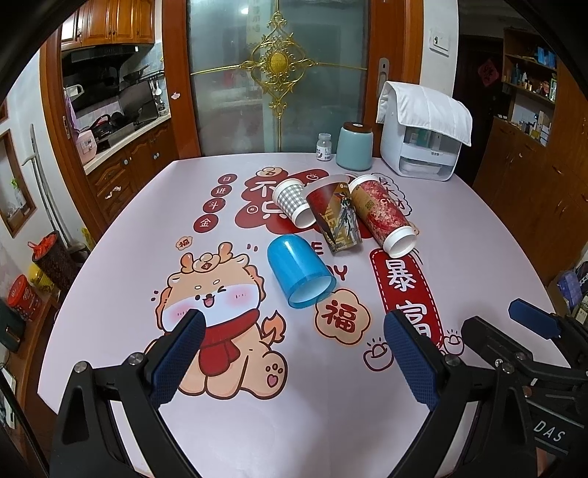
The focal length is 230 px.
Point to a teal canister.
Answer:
(355, 146)

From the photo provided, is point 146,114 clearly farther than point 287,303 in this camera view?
Yes

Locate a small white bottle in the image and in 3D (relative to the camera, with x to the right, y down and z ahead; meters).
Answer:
[324,147], at (0.101, -0.323, 0.661)

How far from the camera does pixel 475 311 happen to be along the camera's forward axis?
295 mm

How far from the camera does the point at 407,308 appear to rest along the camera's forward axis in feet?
1.026

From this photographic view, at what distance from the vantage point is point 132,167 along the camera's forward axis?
4.303 feet

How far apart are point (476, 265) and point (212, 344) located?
20.81 inches

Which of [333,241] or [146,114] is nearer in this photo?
[333,241]

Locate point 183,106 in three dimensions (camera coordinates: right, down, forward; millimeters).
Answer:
(-384, -505, 611)

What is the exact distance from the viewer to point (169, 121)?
68.55 inches

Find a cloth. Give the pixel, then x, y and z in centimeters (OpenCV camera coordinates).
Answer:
(427, 108), at (38.0, -39.7, 45.8)

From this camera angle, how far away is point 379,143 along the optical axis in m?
0.708

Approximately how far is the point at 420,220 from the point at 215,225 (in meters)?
0.467

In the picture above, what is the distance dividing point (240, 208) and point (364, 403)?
0.447 meters

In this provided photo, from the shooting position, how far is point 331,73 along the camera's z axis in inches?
22.95

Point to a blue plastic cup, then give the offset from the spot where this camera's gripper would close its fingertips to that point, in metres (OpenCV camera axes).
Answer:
(298, 271), offset (0.008, -0.006, 0.165)

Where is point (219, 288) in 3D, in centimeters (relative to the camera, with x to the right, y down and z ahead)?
(-11.5, 6.2, 34.2)

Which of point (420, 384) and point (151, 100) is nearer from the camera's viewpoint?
point (420, 384)

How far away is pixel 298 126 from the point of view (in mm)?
732

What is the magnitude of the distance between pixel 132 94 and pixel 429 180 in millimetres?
2516

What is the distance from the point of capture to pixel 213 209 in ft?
1.624

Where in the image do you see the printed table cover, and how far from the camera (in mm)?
[478, 257], 389 mm
